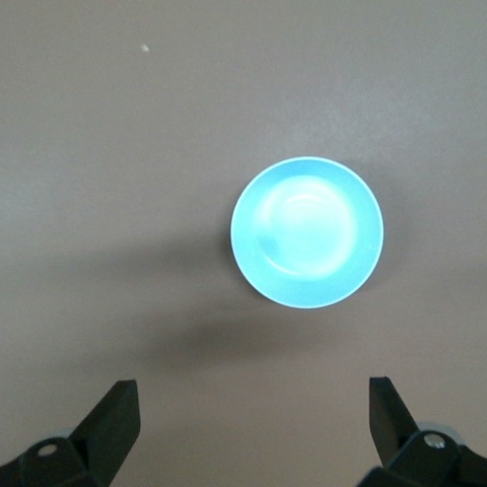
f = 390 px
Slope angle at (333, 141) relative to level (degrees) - 0 deg
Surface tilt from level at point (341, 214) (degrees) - 8 deg
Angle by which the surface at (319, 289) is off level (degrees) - 37 deg
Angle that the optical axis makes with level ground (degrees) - 80 deg
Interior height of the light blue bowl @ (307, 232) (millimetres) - 15 mm
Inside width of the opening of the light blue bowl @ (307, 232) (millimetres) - 120 mm
